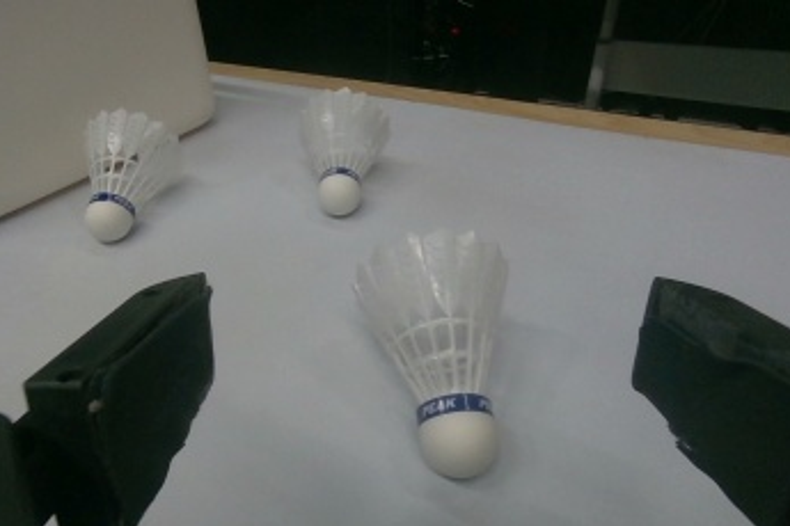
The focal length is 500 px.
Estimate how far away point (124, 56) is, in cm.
35.0
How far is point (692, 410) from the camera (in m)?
0.075
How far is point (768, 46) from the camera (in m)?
1.397
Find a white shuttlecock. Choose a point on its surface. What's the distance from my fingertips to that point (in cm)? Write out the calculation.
Where the fingertips would meet: at (411, 312), depth ≈ 11.2 cm
White shuttlecock: at (429, 289), depth ≈ 18.1 cm
Ahead = object depth − fingertip depth = 18.1 − 11.2 = 6.9 cm
Right of the fingertips ≈ 1.2 cm
Down from the fingertips ≈ -0.3 cm
Distance = √(ahead² + right² + down²) = √(6.9² + 1.2² + (-0.3)²) = 7.0 cm
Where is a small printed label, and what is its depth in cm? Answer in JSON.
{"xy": [465, 401], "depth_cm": 16.4}
